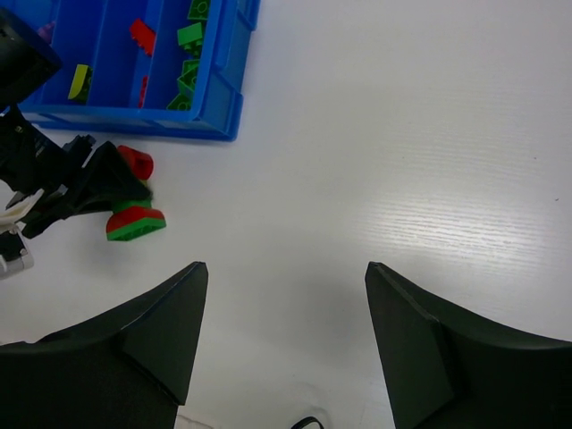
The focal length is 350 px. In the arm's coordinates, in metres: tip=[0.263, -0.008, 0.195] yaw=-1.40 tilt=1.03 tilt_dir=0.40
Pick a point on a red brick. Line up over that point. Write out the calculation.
Red brick: pixel (141, 36)
Going straight down, the gripper lands at: (362, 267)
Error right in the picture ~ -0.248 m
Error up in the picture ~ 0.277 m
Picture right, in the arm's axes = (cos(yaw), sin(yaw)) = (cos(-1.40), sin(-1.40)) = (0.170, -0.985)
Picture up, in the arm's axes = (-sin(yaw), cos(yaw)) = (0.985, 0.170)
Move = error right * picture right + error up * picture up = -0.248 * (0.170, -0.985) + 0.277 * (0.985, 0.170) = (0.231, 0.291) m
Goal = tip + move = (0.263, -0.008) + (0.231, 0.291) = (0.494, 0.283) m
Distance to move = sqrt(0.231**2 + 0.291**2) = 0.372 m
Already lined up (within 0.02 m)? 0.372 >= 0.02, so no
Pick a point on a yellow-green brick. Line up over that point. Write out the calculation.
Yellow-green brick: pixel (80, 80)
Going straight down, the gripper lands at: (362, 267)
Error right in the picture ~ -0.344 m
Error up in the picture ~ 0.239 m
Picture right, in the arm's axes = (cos(yaw), sin(yaw)) = (cos(-1.40), sin(-1.40)) = (0.170, -0.985)
Picture up, in the arm's axes = (-sin(yaw), cos(yaw)) = (0.985, 0.170)
Move = error right * picture right + error up * picture up = -0.344 * (0.170, -0.985) + 0.239 * (0.985, 0.170) = (0.177, 0.379) m
Goal = tip + move = (0.263, -0.008) + (0.177, 0.379) = (0.440, 0.371) m
Distance to move = sqrt(0.177**2 + 0.379**2) = 0.418 m
Already lined up (within 0.02 m)? 0.418 >= 0.02, so no
